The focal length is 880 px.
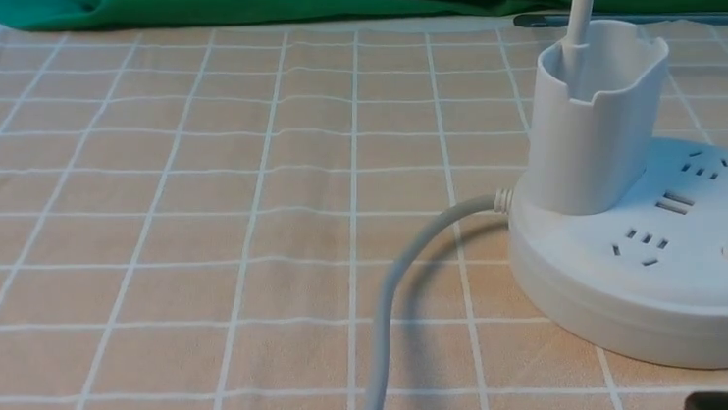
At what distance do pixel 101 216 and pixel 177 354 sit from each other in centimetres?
10.6

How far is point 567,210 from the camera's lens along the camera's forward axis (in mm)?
362

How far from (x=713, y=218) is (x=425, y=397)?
14.2cm

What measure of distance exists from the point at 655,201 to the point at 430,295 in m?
0.103

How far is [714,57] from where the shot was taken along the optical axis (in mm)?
554

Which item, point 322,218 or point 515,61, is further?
point 515,61

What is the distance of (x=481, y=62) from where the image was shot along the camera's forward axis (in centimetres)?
55.5

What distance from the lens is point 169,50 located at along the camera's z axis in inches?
22.56

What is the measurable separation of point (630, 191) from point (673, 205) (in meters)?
0.019

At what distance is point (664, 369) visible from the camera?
0.331 m

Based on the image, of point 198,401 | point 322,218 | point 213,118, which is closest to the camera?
point 198,401

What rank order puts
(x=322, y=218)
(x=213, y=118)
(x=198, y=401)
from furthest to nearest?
(x=213, y=118) → (x=322, y=218) → (x=198, y=401)

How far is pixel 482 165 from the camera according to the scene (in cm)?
45.3

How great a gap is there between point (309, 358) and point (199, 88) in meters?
0.240

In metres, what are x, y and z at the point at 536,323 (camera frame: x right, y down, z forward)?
(0.070, 0.048, 0.354)

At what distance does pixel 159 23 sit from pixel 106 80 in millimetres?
82

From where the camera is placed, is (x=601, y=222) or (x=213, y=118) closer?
(x=601, y=222)

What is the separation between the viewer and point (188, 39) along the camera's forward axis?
58.7 cm

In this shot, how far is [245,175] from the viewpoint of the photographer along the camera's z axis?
17.68 inches

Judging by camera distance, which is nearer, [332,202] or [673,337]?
[673,337]

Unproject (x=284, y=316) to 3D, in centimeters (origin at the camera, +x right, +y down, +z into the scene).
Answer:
(-3.2, 4.5, 36.0)

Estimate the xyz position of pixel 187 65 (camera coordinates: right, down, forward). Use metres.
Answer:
(-0.108, -0.086, 0.554)

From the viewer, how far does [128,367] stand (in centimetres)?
33.7
